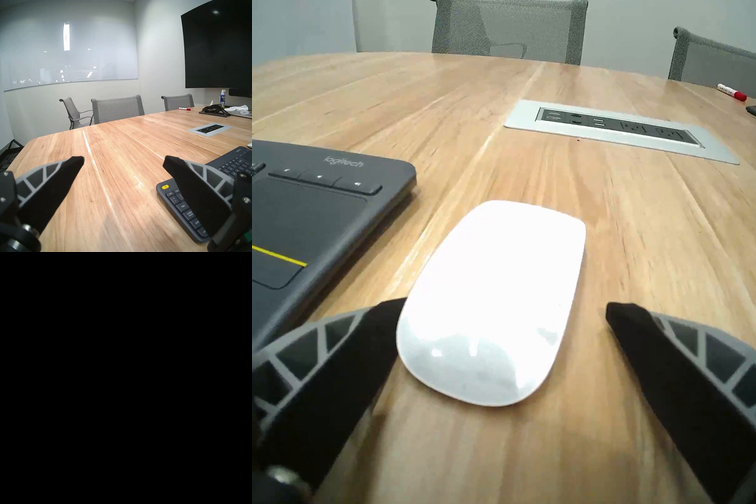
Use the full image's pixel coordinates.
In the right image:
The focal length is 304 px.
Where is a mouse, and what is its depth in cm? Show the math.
Position in the image: (491, 303)
Opposite edges: (419, 276), (567, 325)
Apparent size = √((567 - 419)² + (325 - 276)²) = 156 px
Actual size ≈ 5.6 cm
Distance from the camera = focal length · actual size / apparent size = 304 · 5.6 / 156 = 10.9 cm
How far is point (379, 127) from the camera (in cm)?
28.8
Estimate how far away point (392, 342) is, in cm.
9.6
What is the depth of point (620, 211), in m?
0.19
